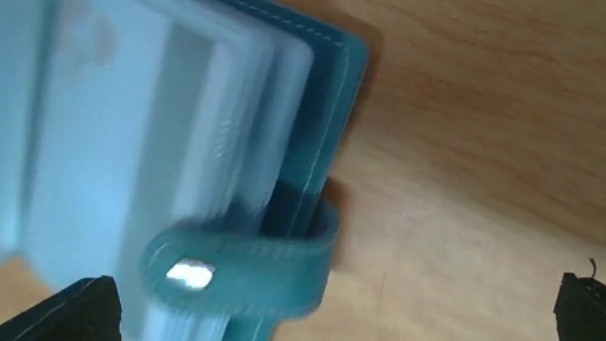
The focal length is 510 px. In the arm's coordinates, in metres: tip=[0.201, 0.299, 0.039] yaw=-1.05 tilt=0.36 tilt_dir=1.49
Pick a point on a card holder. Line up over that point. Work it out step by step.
Card holder: at (170, 102)
Where the gripper would land: (376, 234)
Offset right in the picture ≈ -0.044 m
Offset up in the picture ≈ 0.033 m
Picture right, in the arm's axes = (cos(yaw), sin(yaw)) = (cos(-1.05), sin(-1.05)) = (0.498, -0.867)
Picture up, in the arm's axes = (-sin(yaw), cos(yaw)) = (0.867, 0.498)
Move = offset right × picture right + offset up × picture up = -0.044 × (0.498, -0.867) + 0.033 × (0.867, 0.498) = (0.007, 0.055) m
Goal = tip + move = (0.201, 0.299) + (0.007, 0.055) = (0.208, 0.354) m
Length of the move = √(0.007² + 0.055²) = 0.055 m
Lined up already (within 0.02 m)? 0.055 ≥ 0.02, so no
